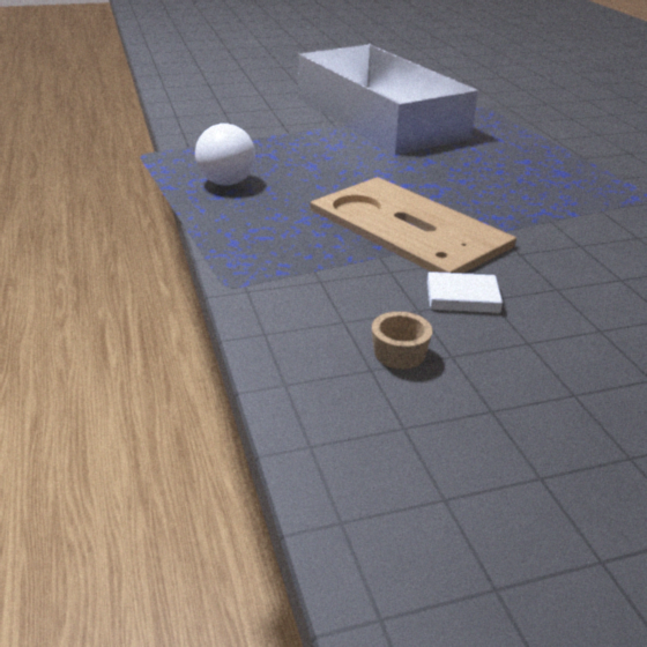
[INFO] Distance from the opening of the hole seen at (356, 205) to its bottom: 0.3 in
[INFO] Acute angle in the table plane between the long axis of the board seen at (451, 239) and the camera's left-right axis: 48°
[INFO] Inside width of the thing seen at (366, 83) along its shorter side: 4.0 in
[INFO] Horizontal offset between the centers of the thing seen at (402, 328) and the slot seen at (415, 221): 7.2 in
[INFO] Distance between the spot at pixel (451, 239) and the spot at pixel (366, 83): 17.4 in
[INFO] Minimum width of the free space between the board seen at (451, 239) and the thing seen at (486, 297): 0.2 in
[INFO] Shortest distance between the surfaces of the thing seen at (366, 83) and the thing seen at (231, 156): 6.3 in
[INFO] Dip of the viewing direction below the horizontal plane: 34°
